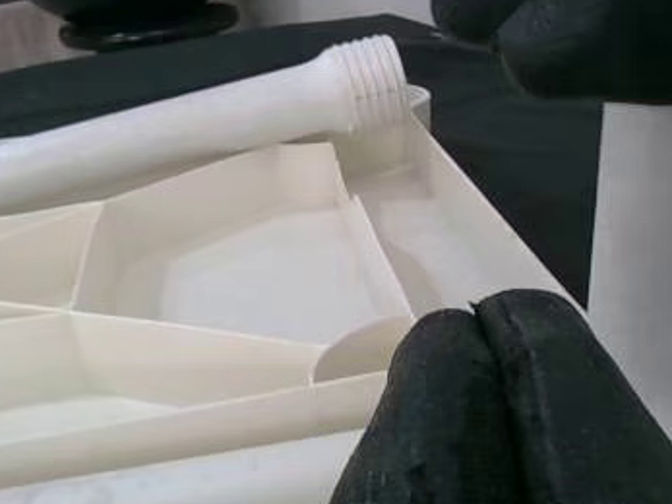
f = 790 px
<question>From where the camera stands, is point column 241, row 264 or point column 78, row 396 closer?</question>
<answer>point column 78, row 396</answer>
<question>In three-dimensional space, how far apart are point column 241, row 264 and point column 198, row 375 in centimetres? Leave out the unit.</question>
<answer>9.9</answer>
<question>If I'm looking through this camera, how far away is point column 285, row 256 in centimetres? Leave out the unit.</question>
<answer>31.2</answer>
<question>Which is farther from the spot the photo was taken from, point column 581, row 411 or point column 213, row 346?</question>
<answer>point column 213, row 346</answer>
